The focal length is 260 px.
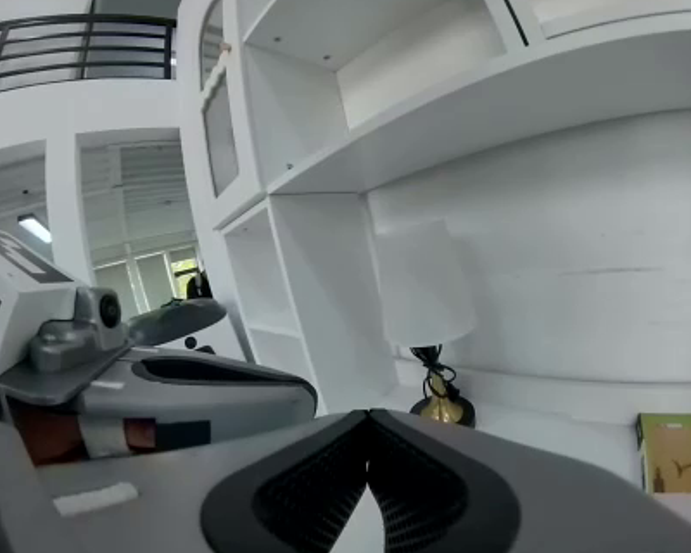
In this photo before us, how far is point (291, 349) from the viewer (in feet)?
2.373

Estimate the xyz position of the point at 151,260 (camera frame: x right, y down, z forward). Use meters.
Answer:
(-3.021, -0.275, 3.651)

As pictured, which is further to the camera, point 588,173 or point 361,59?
point 361,59

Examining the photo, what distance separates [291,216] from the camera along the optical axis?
17.97 inches

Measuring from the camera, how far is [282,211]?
44.7 centimetres

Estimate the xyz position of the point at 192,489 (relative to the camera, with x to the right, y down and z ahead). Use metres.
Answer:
(-0.041, 0.053, 0.051)

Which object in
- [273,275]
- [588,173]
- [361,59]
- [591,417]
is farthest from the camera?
[273,275]

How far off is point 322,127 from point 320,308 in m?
0.375

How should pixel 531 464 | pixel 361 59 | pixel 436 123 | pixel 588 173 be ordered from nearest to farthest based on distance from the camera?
1. pixel 531 464
2. pixel 436 123
3. pixel 588 173
4. pixel 361 59

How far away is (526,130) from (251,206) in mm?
470

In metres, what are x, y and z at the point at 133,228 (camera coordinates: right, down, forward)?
(-2.732, -0.626, 2.931)

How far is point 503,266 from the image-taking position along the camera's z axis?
40.9 cm

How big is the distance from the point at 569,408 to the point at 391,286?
39.8 centimetres

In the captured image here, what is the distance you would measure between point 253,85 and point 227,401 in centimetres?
52.4

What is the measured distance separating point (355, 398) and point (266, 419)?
1.528 ft

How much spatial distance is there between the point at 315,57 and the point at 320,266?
0.461 m

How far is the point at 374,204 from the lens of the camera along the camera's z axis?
0.585 metres

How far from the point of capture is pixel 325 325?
48.9cm

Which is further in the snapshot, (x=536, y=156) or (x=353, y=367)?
(x=353, y=367)

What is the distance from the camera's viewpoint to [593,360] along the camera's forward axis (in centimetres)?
31.4

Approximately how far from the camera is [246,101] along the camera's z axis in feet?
1.334

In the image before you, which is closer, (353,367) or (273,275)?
(353,367)

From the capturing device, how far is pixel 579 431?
11.80 inches
